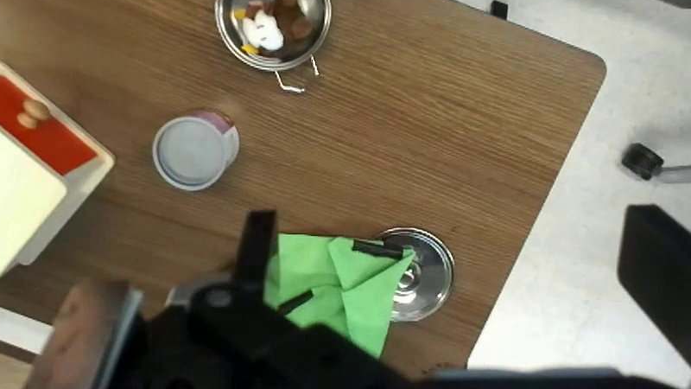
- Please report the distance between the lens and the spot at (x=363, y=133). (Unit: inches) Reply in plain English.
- From the lens, the spot at (x=363, y=133) is about 23.4 inches away.
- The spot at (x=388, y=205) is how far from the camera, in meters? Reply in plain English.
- The spot at (x=388, y=205) sits 0.609 meters from the camera.
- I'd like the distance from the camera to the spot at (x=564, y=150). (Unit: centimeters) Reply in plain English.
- From the viewpoint of this photo, the spot at (x=564, y=150) is 58.5 centimeters away.
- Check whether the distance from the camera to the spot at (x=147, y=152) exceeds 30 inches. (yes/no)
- no
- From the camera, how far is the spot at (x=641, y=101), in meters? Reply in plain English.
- The spot at (x=641, y=101) has a depth from the camera of 1.273 meters.
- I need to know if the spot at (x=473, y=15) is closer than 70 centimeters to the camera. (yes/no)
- yes
